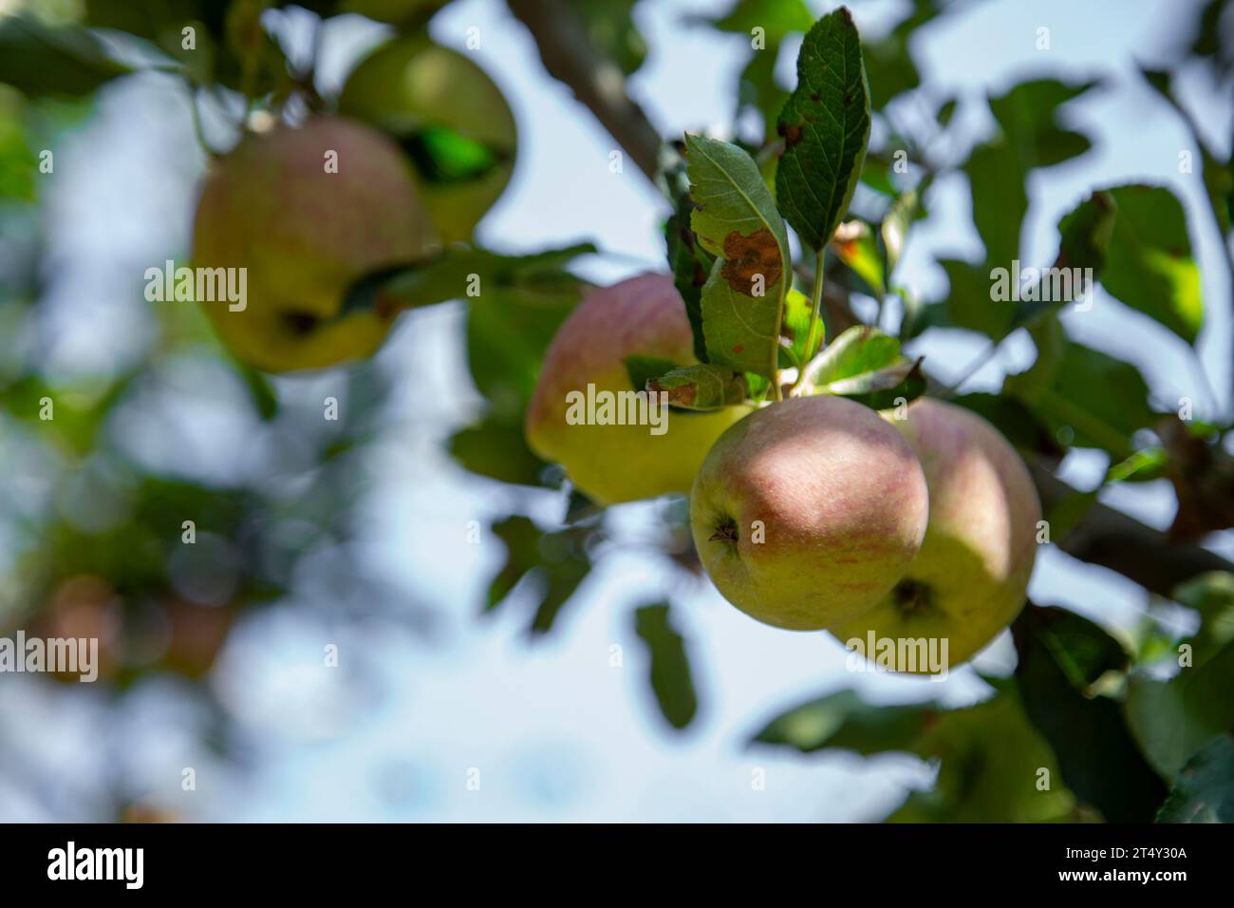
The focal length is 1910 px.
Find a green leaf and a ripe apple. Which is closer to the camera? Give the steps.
Green leaf: at (469, 278), depth: about 61.6 cm
Ripe apple: at (961, 539), depth: about 52.1 cm
Compare the depths: 52.1 < 61.6
Closer: ripe apple
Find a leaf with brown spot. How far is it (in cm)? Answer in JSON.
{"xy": [738, 257], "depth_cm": 47.1}
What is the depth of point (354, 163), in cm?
67.5
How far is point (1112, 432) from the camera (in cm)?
65.5
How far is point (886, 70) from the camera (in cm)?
78.0
